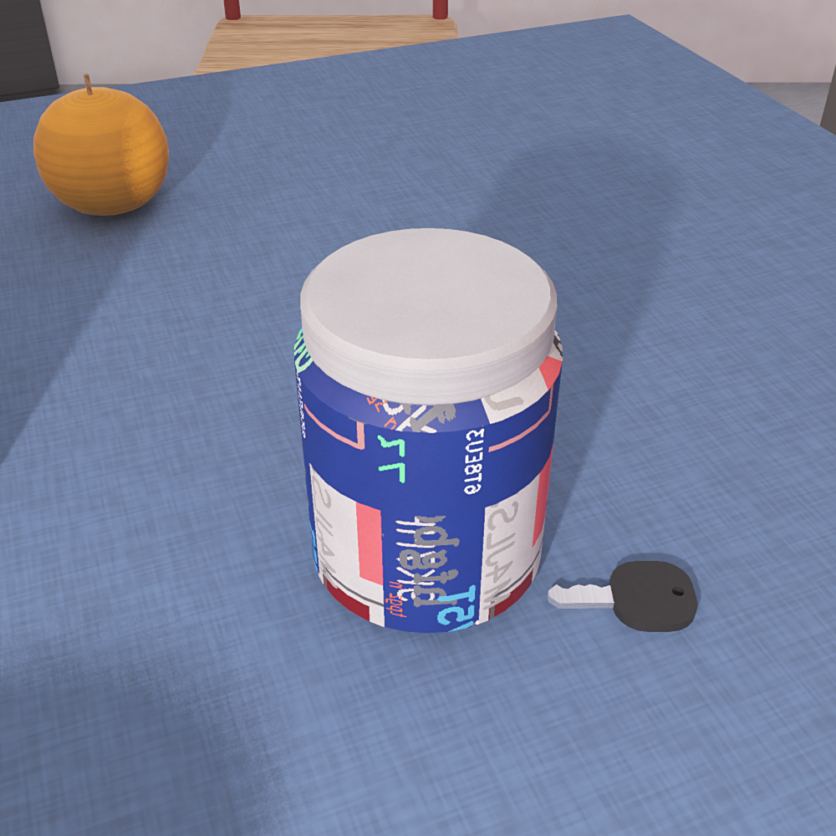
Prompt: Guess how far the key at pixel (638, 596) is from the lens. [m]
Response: 0.333 m

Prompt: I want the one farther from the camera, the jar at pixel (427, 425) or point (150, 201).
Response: point (150, 201)

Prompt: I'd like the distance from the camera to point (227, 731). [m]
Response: 0.299 m

